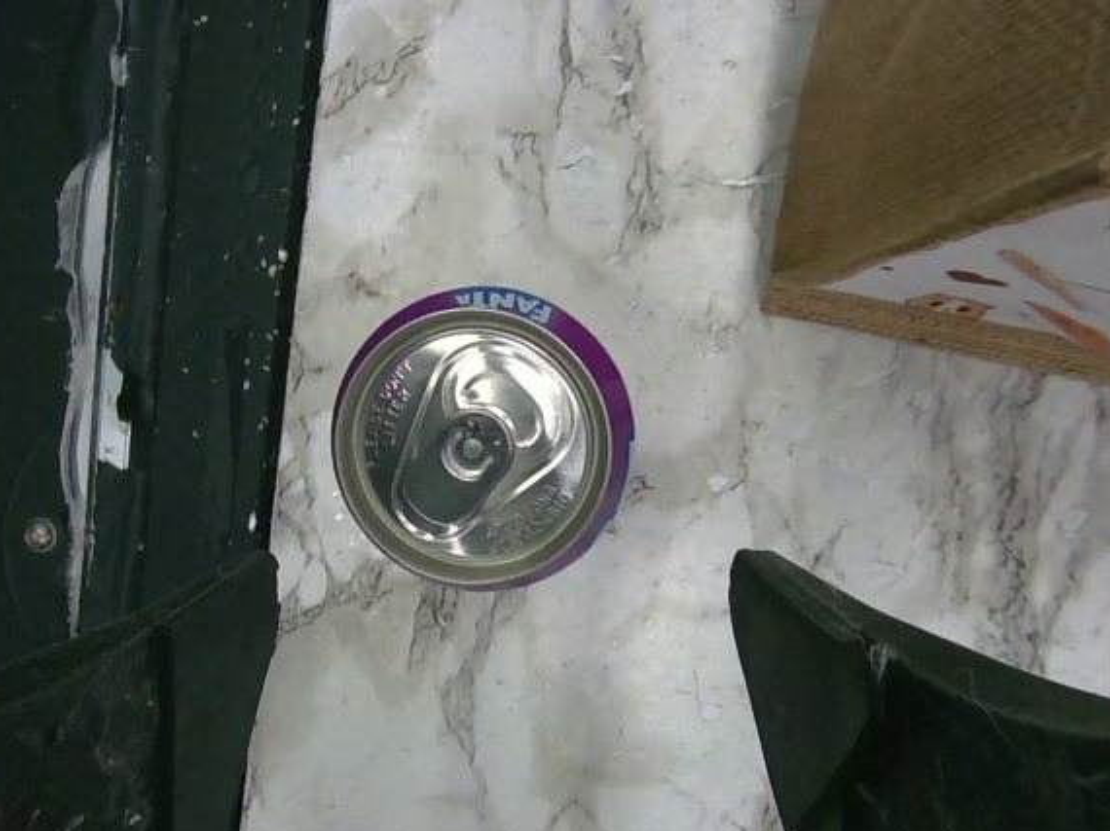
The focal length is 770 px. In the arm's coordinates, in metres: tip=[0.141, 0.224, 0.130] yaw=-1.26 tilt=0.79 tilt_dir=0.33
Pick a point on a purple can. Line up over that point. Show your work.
Purple can: pixel (481, 417)
Spot straight below the gripper: (504, 563)
Error right in the image: about -0.004 m
Error up in the image: about 0.029 m
Image right, in the arm's axes = (cos(yaw), sin(yaw)) = (cos(-1.26), sin(-1.26)) = (0.306, -0.952)
Image up, in the arm's axes = (-sin(yaw), cos(yaw)) = (0.952, 0.306)
Move = error right * image right + error up * image up = -0.004 * (0.306, -0.952) + 0.029 * (0.952, 0.306) = (0.026, 0.013) m
New position = tip + move = (0.141, 0.224) + (0.026, 0.013) = (0.167, 0.237) m
Length of the move = sqrt(0.026^2 + 0.013^2) = 0.029 m
Already lined up (within 0.02 m)? 0.029 >= 0.02, so no
